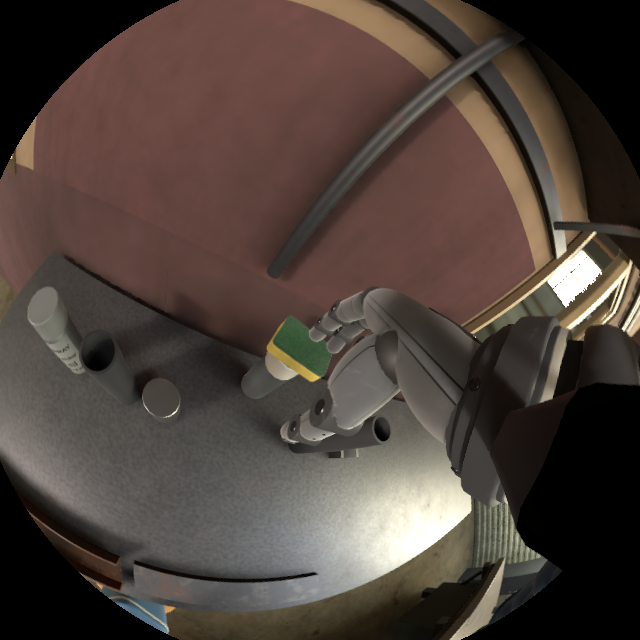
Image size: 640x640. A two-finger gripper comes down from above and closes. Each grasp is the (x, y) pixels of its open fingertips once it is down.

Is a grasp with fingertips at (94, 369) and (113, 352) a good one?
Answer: No

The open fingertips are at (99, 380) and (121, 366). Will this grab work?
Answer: No

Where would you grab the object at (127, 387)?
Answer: [[84, 379], [124, 342]]

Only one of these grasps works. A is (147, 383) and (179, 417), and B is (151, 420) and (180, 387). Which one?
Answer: B

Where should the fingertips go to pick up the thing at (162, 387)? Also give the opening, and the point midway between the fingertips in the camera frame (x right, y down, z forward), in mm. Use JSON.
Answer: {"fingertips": [[148, 416], [180, 389]], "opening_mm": 84, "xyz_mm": [-273, 145, 278]}

